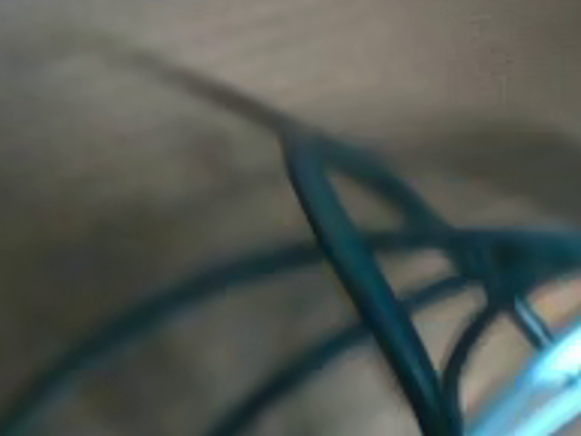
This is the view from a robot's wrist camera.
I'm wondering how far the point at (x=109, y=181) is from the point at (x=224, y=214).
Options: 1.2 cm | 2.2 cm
2.2 cm
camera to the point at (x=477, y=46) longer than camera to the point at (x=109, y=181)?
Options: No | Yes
Yes
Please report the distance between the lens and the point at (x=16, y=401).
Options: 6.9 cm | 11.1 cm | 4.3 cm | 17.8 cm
17.8 cm
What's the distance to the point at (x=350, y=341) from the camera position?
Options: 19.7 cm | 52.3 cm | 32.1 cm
19.7 cm
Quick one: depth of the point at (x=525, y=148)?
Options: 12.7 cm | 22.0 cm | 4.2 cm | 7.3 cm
22.0 cm
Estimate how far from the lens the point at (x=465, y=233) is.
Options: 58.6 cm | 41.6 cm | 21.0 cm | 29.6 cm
21.0 cm
